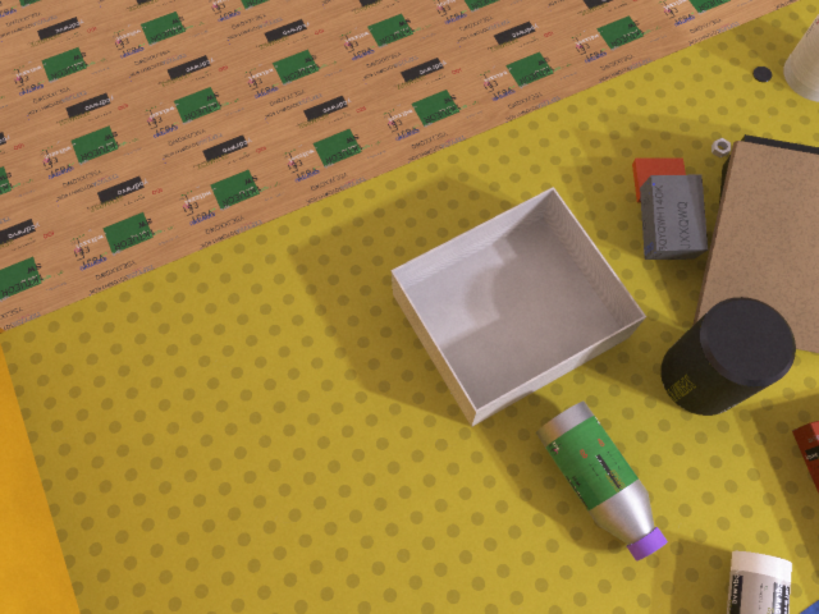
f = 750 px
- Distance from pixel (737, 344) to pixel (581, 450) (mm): 148 mm
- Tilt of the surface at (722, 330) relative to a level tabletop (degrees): 0°
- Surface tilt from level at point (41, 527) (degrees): 90°
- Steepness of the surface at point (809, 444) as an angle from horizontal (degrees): 90°
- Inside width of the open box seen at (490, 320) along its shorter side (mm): 143 mm
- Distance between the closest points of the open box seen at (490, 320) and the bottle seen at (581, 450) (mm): 33 mm
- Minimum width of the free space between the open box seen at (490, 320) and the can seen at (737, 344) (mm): 35 mm
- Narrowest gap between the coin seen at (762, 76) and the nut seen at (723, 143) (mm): 93 mm
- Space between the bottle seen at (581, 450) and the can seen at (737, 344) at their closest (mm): 76 mm
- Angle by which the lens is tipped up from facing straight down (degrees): 21°
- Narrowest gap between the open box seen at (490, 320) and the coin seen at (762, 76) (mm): 287 mm
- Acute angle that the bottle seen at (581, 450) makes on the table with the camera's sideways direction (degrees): 59°
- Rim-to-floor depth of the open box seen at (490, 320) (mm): 56 mm
